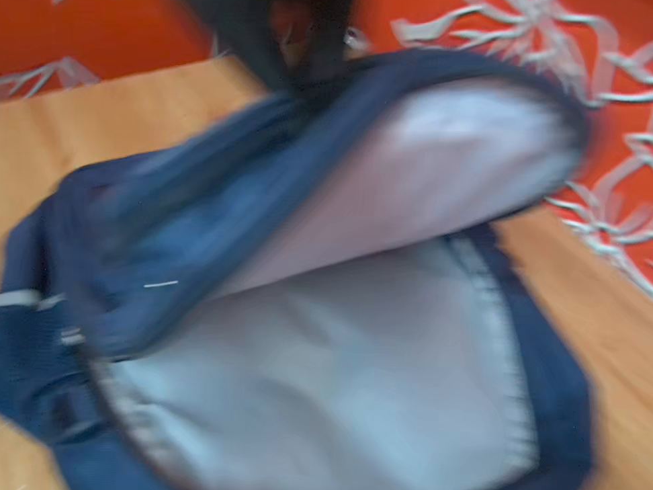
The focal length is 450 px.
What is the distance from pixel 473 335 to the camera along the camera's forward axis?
12.20 inches

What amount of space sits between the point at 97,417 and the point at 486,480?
236 mm

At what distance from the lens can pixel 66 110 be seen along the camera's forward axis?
20.73 inches

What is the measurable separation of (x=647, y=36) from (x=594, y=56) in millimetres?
50

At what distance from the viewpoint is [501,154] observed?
0.224 metres

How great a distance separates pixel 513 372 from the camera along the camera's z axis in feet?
0.993

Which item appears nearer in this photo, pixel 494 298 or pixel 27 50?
pixel 494 298

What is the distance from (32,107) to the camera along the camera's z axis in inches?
20.41

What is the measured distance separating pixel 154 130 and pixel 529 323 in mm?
441

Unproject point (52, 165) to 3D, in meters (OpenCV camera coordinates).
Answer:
(-0.282, -0.074, 0.465)

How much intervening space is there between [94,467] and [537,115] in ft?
0.969

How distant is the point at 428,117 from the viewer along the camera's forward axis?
19.2 centimetres

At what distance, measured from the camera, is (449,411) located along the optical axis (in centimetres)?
28.4

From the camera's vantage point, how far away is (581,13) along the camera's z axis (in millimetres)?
511

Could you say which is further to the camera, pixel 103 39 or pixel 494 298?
pixel 103 39

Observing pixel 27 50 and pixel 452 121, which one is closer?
pixel 452 121

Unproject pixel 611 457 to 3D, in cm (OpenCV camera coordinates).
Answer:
(23.4, 16.4, 36.3)

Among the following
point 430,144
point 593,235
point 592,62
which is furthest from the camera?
point 593,235

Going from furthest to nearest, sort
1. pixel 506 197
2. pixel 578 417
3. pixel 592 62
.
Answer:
pixel 592 62
pixel 578 417
pixel 506 197

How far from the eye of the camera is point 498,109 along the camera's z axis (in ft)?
0.683

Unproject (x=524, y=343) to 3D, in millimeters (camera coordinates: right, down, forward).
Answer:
(135, 64, 309)

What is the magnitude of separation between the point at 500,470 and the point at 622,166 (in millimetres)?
393

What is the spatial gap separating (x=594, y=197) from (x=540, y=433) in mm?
357
